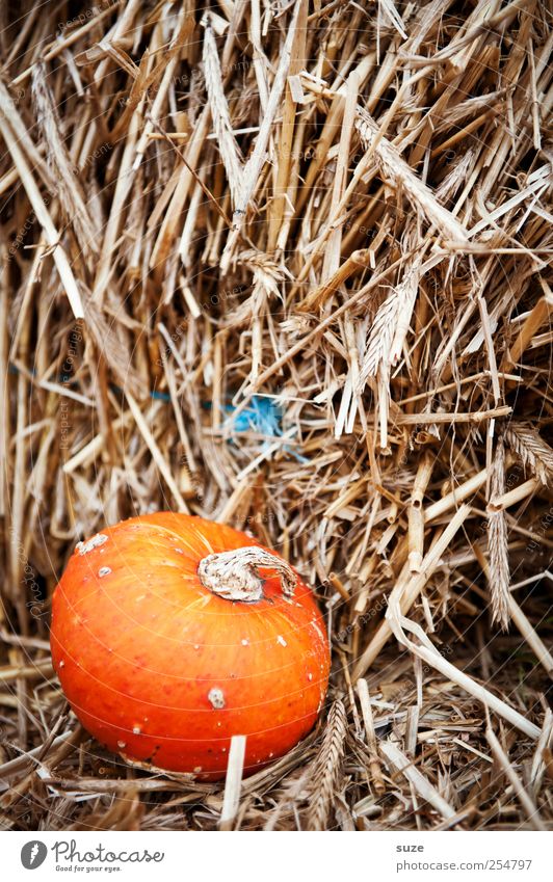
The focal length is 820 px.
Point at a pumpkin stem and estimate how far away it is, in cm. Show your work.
Pixel: (243, 573)
Edges: (198, 572), (295, 575)
Size in pixels = √((295 - 198)² + (575 - 572)²) = 97 px
Physical size ≈ 6.1 cm
Distance from the camera = focal length × physical size / size in pixels = 820 × 6.1 / 97 = 51.6 cm
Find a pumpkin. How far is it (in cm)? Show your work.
Pixel: (188, 645)
Edges: (61, 579), (317, 714)
Size in pixels = √((317 - 61)² + (714 - 579)²) = 289 px
Physical size ≈ 17.1 cm
Distance from the camera = focal length × physical size / size in pixels = 820 × 17.1 / 289 = 48.5 cm
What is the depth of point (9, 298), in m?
0.663
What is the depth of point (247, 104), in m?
0.602
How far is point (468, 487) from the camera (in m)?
0.562
